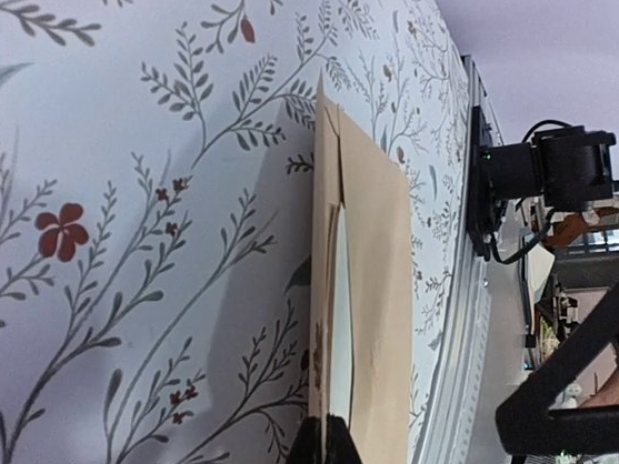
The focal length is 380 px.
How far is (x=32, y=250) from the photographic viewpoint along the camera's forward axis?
7.1 centimetres

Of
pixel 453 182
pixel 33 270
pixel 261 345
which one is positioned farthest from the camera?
pixel 453 182

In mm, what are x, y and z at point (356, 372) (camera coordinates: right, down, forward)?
(20, 61, 155)

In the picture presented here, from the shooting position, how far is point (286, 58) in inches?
5.93

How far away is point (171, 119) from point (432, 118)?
0.244 m

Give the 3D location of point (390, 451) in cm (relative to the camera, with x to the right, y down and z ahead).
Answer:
(4.3, 11.9, 17.8)

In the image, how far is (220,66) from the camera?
0.122 m

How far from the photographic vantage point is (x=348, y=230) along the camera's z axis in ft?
0.511

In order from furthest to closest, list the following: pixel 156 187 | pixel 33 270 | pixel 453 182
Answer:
pixel 453 182 → pixel 156 187 → pixel 33 270

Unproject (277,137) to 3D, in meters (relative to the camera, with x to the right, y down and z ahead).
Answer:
(-0.012, -0.037, 0.143)

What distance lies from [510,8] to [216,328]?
1.763 feet

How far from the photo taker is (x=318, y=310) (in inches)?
5.45

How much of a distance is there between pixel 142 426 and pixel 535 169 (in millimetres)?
402

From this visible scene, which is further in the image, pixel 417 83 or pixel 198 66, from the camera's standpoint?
pixel 417 83

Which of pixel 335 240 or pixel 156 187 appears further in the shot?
pixel 335 240

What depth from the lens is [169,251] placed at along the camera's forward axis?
0.334ft

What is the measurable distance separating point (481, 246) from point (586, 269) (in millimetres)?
3906

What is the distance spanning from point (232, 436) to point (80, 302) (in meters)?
0.065

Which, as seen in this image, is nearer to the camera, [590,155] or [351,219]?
[351,219]

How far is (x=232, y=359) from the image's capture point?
11.5cm

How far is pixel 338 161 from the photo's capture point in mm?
154

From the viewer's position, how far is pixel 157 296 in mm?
97

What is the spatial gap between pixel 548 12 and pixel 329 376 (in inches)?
21.18
